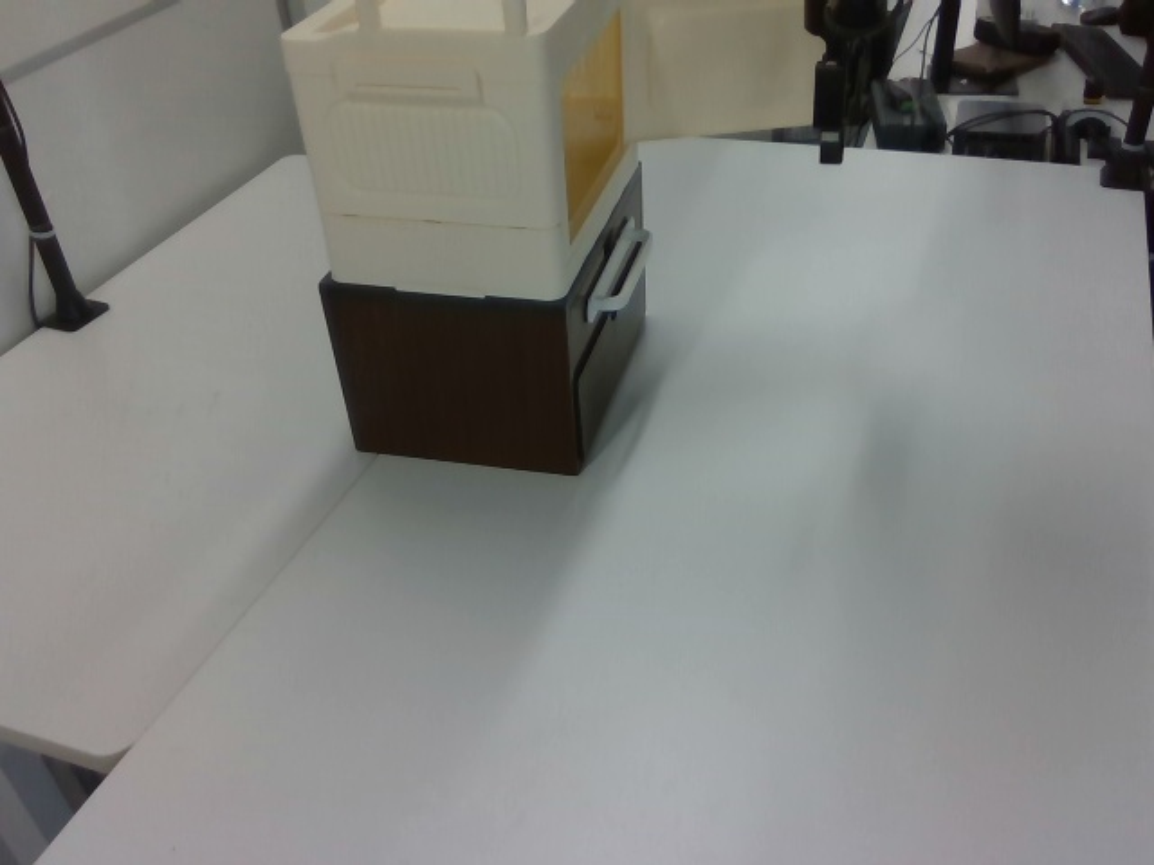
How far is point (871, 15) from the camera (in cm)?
98.7
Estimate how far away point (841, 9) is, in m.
0.982
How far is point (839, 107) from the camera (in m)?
1.002
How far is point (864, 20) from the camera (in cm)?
98.7
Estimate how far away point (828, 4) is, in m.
0.984
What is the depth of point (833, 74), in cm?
99.0
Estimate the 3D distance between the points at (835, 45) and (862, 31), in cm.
2.6
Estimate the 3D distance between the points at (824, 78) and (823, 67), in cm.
1.0
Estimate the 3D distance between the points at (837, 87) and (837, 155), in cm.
7.6
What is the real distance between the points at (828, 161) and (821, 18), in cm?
13.1
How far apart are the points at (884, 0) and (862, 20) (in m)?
0.027
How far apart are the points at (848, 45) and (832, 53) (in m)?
0.015
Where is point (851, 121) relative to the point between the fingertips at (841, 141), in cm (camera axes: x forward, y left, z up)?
2.8, -1.8, 2.8
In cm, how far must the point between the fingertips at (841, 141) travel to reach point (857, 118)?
4.4
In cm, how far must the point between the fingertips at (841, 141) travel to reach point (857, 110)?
4.6
